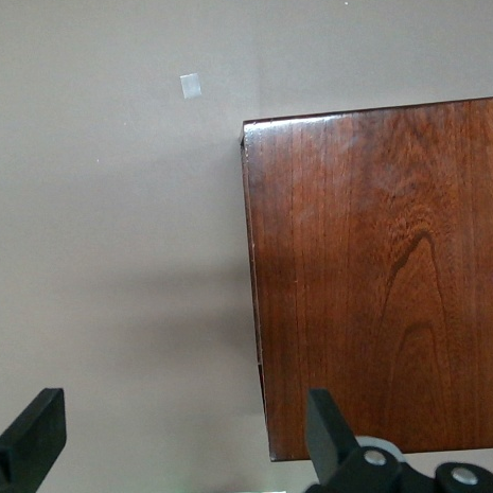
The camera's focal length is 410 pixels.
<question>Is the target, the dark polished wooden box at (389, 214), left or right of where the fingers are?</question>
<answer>Right.</answer>
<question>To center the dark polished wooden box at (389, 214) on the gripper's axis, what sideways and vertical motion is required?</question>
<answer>17.2 cm to the right / 7.0 cm up.</answer>
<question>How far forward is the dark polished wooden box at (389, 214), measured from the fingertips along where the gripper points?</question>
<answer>21.7 cm.</answer>
